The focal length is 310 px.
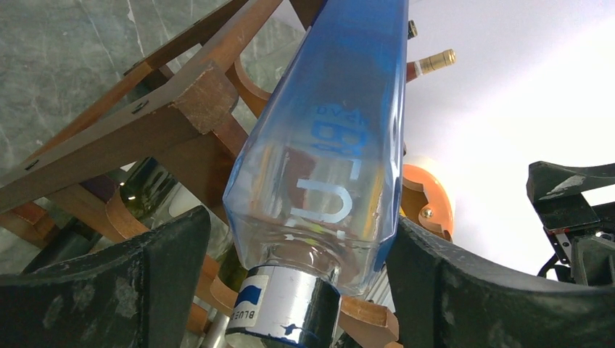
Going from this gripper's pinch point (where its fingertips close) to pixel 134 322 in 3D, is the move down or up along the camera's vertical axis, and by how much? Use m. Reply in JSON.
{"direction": "down", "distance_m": 0.023}

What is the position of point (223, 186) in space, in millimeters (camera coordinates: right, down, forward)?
(-36, 5, 136)

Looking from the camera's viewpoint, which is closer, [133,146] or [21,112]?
[133,146]

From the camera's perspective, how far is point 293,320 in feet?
0.29

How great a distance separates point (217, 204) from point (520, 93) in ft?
2.76

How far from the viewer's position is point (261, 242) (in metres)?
0.11

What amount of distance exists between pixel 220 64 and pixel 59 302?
0.11 meters

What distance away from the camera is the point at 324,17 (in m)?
0.18

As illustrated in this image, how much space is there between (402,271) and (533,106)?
2.707ft

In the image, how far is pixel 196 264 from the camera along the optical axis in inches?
5.19

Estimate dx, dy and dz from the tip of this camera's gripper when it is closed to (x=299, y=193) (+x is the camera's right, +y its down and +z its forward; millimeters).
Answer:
(4, -12, -46)

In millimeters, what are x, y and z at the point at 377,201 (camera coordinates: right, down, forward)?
(23, 8, 103)

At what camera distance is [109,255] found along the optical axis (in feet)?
0.28

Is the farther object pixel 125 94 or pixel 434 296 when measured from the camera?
pixel 125 94

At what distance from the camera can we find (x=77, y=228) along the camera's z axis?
0.26m

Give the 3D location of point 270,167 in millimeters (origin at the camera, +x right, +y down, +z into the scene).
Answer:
(-12, -3, 107)

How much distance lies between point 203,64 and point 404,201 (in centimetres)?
35.8

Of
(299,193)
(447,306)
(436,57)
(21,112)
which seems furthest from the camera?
(436,57)

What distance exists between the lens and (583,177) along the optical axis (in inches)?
13.21

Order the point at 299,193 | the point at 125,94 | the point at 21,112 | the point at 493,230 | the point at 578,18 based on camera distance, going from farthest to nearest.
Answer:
the point at 493,230
the point at 578,18
the point at 125,94
the point at 21,112
the point at 299,193

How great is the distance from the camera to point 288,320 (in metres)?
0.09

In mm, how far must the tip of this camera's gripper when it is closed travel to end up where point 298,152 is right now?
47

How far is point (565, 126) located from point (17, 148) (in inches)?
37.84

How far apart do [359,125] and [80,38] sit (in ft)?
1.19

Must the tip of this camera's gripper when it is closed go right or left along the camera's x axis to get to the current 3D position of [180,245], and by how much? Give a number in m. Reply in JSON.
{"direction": "left", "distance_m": 0.041}

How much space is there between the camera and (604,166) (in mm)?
351

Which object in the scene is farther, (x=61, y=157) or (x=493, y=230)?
(x=493, y=230)
